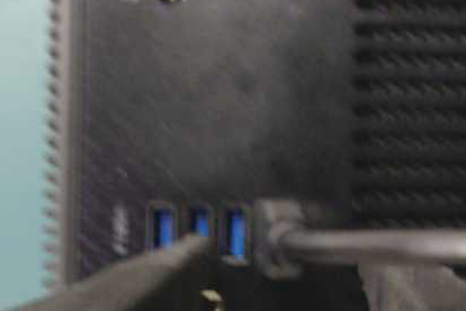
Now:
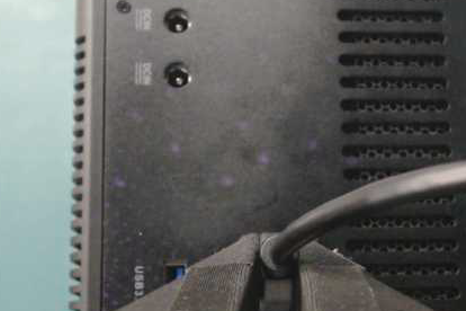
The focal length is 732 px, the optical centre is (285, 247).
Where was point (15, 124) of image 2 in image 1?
[7, 23]
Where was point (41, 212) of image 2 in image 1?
[37, 121]
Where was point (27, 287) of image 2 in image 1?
[24, 201]
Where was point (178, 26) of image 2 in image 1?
out of view
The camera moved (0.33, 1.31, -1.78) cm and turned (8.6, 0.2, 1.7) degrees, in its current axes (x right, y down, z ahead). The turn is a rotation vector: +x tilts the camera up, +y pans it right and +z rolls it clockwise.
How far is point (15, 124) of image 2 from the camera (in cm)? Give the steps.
Same point in image 1: (7, 23)
Lens distortion: small
Without the rotation = (7, 23) rotated by (-8.6, -0.2, -1.7) degrees = (8, 146)
Parallax in y = 146 - 124 = 22 px
Pixels from centre = 146 - 247 = -101 px
Depth = (focal length * move down - pixels from centre * move ahead) / parallax = (732 * 1.31 - (-101) * (-1.78)) / 22 = (958.92 - 179.78) / 22 = 779.14 / 22 = 35.4 cm
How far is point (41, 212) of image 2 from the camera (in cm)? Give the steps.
Same point in image 1: (37, 121)
Lens distortion: small
Without the rotation = (37, 121) rotated by (-8.6, -0.2, -1.7) degrees = (36, 239)
Parallax in y = 239 - 212 = 27 px
Pixels from centre = 239 - 247 = -8 px
Depth = (focal length * move down - pixels from centre * move ahead) / parallax = (732 * 1.31 - (-8) * (-1.78)) / 27 = (958.92 - 14.24) / 27 = 944.68 / 27 = 35.0 cm
